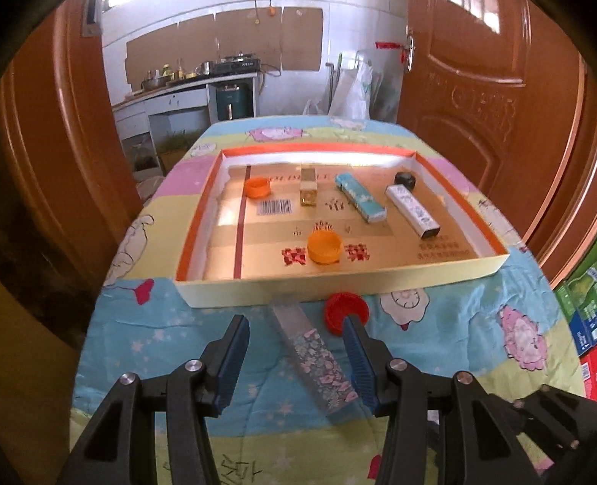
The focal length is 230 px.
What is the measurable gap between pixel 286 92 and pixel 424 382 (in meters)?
2.14

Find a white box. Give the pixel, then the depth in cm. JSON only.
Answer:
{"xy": [412, 210], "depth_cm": 23.0}

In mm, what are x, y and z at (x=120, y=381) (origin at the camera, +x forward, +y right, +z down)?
(55, -65, 49)

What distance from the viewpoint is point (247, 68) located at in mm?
1204

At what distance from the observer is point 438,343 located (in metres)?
0.14

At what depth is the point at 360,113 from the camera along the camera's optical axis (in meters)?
1.27

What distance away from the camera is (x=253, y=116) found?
1.54 m

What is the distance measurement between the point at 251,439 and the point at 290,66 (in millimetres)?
2217

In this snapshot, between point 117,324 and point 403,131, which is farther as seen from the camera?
point 403,131

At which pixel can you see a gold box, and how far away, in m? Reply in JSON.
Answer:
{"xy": [308, 190], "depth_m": 0.234}

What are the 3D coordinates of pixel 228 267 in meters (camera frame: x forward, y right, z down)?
(0.188, -0.059, 0.021)

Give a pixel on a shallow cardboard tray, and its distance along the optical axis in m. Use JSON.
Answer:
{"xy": [300, 292], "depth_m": 0.155}

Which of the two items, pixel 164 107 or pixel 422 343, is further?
pixel 164 107

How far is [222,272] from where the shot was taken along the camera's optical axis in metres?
0.18

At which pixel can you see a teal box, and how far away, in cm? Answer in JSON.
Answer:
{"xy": [360, 197], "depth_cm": 24.1}

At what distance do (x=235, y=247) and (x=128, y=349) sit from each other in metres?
0.13

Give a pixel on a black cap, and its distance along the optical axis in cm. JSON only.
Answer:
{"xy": [405, 180], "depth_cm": 28.2}

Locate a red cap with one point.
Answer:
[346,311]

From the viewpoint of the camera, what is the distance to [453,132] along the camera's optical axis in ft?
2.04

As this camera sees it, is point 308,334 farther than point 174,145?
No

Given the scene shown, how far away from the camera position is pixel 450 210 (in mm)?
253

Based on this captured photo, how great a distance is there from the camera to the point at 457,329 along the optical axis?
0.14 m

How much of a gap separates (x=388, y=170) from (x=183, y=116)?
1.94 meters
